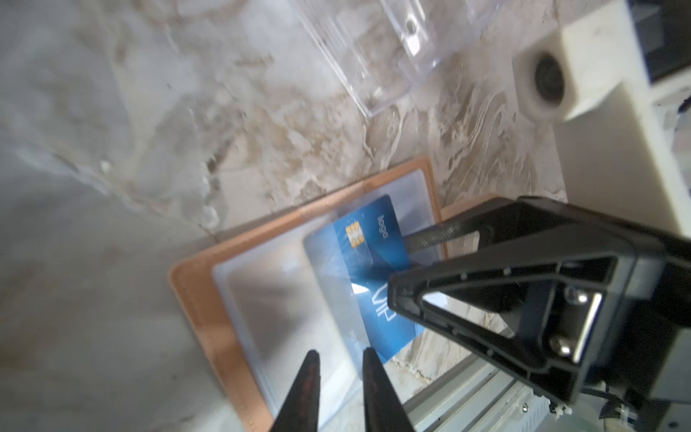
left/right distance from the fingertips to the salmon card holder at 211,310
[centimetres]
5.4 centimetres to the left or so.
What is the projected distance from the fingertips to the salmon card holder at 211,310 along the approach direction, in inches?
Something like 0.7 inches.
